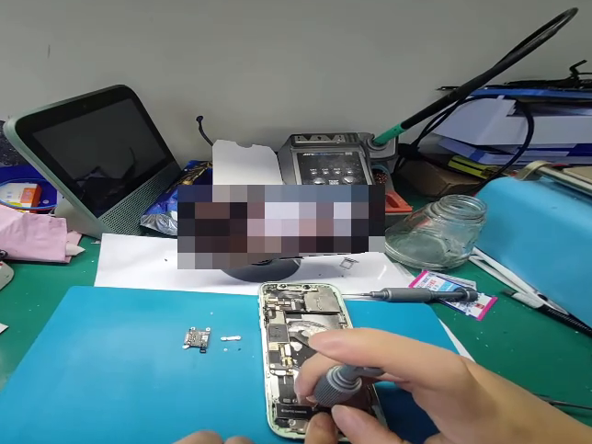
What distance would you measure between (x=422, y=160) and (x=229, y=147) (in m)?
0.281

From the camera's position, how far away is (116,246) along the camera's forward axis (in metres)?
0.260

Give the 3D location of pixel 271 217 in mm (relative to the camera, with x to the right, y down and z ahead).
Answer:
(-23, -6, 282)

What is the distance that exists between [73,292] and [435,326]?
31.5 centimetres

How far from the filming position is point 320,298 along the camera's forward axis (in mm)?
259

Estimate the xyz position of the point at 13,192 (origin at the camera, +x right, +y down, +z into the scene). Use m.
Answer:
(-0.339, -0.055, 0.287)

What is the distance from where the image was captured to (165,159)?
36.1cm

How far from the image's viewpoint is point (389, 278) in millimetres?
311

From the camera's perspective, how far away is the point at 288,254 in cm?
28.3

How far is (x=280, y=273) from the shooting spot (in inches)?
11.41

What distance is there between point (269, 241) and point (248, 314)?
0.091 m

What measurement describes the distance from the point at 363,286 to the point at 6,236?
0.353 metres

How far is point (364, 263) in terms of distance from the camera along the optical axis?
33.1cm

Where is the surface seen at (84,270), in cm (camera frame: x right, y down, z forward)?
(-20.8, 6.2, 24.3)

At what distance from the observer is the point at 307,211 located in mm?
295

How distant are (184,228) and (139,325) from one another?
114mm

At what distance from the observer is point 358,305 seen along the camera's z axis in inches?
10.54

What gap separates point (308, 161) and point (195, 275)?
0.191 meters
